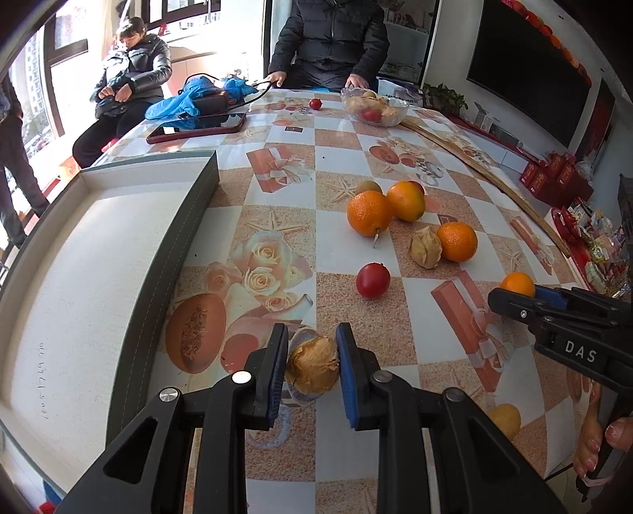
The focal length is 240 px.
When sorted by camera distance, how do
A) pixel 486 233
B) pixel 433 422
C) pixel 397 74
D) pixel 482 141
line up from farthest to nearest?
1. pixel 482 141
2. pixel 397 74
3. pixel 486 233
4. pixel 433 422

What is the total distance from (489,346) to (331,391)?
12.5 cm

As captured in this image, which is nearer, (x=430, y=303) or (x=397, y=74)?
(x=430, y=303)

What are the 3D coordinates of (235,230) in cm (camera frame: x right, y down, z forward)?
(-5.9, -3.1, 18.3)

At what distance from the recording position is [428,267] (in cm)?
17.1

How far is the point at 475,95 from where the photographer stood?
138.5 cm

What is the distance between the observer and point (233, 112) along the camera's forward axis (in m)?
0.358

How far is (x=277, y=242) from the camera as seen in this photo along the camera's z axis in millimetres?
178

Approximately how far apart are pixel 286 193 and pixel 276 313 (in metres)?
0.119

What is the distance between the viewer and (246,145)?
0.273m

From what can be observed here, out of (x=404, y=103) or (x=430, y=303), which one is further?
(x=404, y=103)

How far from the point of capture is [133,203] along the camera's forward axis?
7.69 inches

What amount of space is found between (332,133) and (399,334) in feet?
0.964

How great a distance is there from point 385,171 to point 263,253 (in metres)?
0.180

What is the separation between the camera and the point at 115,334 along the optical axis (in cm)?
11.9

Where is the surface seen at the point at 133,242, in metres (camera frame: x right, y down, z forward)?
(-0.150, -0.023, 0.165)

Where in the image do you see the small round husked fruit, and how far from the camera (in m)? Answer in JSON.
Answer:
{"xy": [313, 366], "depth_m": 0.099}

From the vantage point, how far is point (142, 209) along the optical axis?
0.190m
